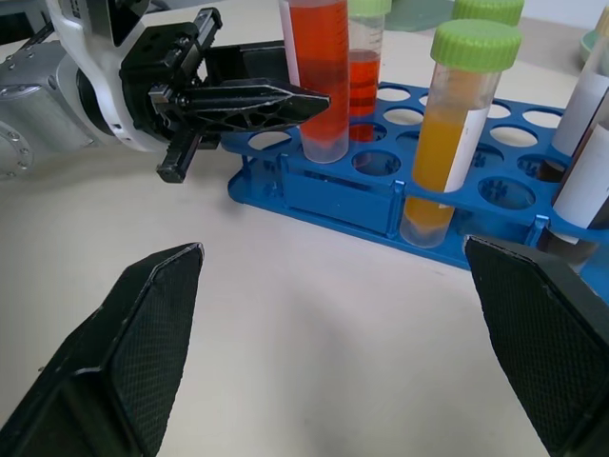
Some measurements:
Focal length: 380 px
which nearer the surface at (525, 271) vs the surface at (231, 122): The surface at (525, 271).
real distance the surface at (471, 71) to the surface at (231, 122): 11.2 cm.
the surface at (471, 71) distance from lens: 15.4 cm.
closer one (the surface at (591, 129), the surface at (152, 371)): The surface at (152, 371).
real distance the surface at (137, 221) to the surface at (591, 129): 26.1 cm.
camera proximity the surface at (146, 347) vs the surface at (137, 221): The surface at (146, 347).
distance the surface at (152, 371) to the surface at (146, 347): 0.6 cm.
